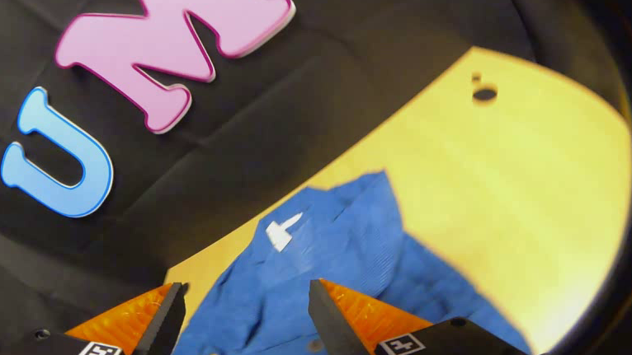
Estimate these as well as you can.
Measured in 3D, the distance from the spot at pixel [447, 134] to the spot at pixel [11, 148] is 94.2 cm.
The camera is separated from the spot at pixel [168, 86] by 38.0 cm.
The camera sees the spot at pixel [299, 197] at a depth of 54.6 cm.
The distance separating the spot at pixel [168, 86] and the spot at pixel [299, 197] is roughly 35.5 cm.
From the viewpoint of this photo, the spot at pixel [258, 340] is 32.4 cm away.
